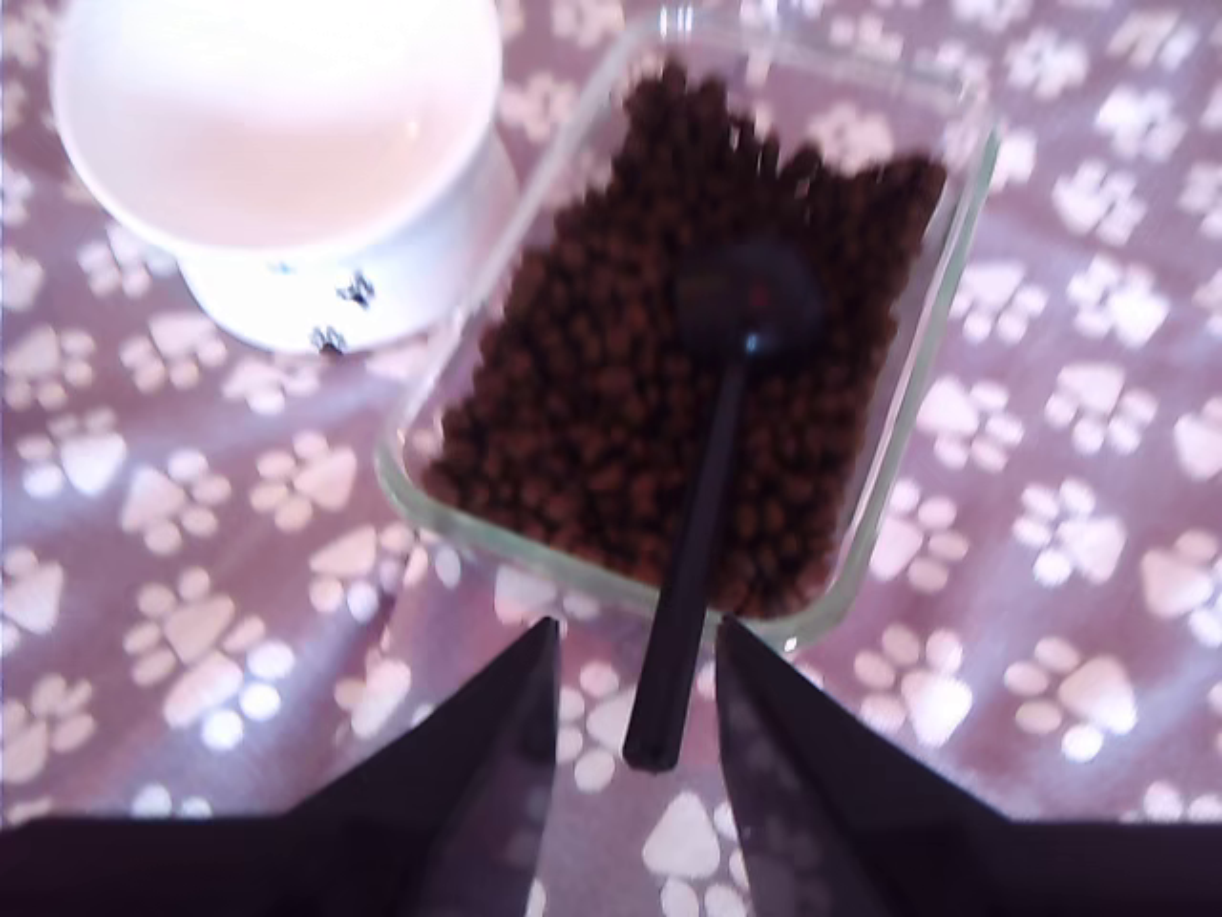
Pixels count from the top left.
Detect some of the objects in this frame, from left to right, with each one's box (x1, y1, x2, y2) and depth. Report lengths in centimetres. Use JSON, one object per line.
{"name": "white pet bowl", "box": [52, 0, 516, 352], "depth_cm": 26.9}
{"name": "rectangular glass container", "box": [376, 6, 999, 651], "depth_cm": 34.1}
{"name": "brown pet kibble", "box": [424, 61, 947, 617], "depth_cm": 22.3}
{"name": "black spoon", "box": [622, 239, 825, 772], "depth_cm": 22.8}

